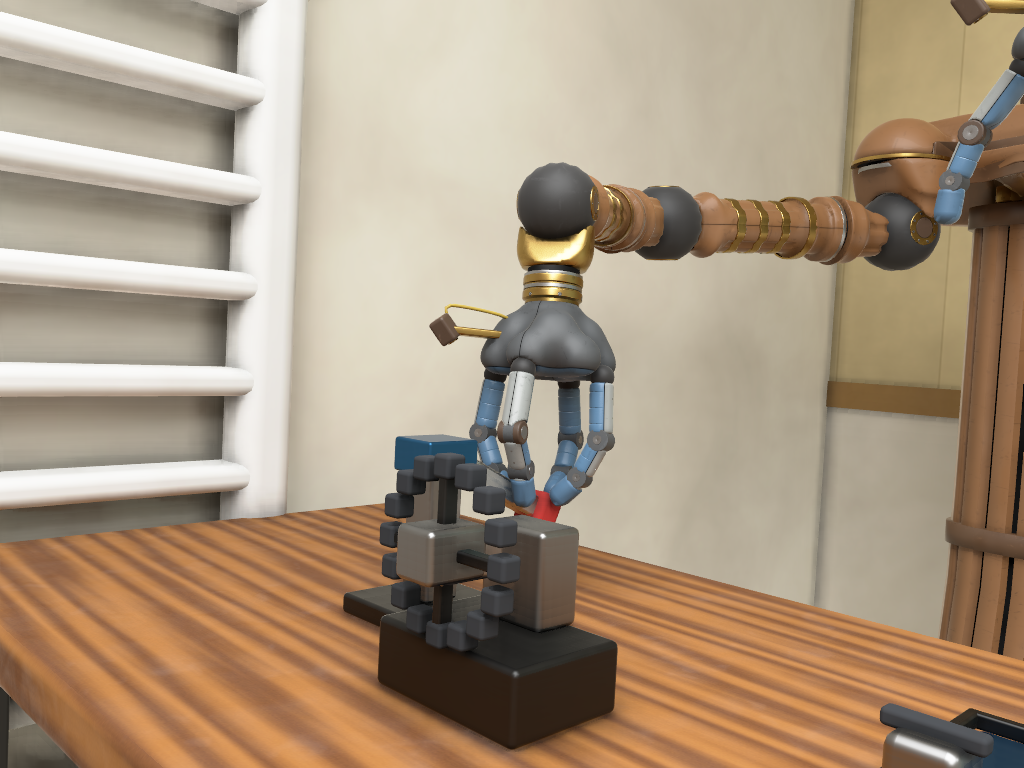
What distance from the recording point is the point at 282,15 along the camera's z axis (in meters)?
1.172

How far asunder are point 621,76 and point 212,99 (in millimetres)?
917

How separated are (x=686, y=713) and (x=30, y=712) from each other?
0.471 meters

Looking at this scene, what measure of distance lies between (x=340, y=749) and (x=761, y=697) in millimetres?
307

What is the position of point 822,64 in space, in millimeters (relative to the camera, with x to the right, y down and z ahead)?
(802, -825, 2349)

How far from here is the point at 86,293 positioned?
3.684 feet

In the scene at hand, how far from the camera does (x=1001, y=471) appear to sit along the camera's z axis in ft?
4.772

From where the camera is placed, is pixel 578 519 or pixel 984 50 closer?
pixel 578 519

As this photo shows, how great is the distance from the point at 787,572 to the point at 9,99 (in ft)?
6.745

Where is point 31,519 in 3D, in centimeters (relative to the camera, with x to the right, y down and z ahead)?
(-57.9, 16.3, 109.6)

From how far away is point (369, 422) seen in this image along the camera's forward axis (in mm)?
1433

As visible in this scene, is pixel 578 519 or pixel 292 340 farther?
pixel 578 519

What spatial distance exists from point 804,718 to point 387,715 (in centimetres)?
28.4

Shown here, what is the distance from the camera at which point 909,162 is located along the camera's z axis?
139.4 cm

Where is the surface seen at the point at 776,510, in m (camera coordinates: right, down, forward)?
(0.681, 0.326, 2.341)

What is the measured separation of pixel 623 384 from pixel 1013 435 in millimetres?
714

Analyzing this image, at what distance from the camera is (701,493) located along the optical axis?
6.876 feet

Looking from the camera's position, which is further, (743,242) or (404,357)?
(404,357)

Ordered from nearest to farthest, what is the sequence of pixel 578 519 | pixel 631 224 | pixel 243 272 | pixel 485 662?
pixel 485 662 < pixel 631 224 < pixel 243 272 < pixel 578 519

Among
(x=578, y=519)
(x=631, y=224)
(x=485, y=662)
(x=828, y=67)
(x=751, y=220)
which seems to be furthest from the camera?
(x=828, y=67)

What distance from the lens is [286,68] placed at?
118.1 cm

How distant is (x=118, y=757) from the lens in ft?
1.784

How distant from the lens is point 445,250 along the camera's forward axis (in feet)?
4.975
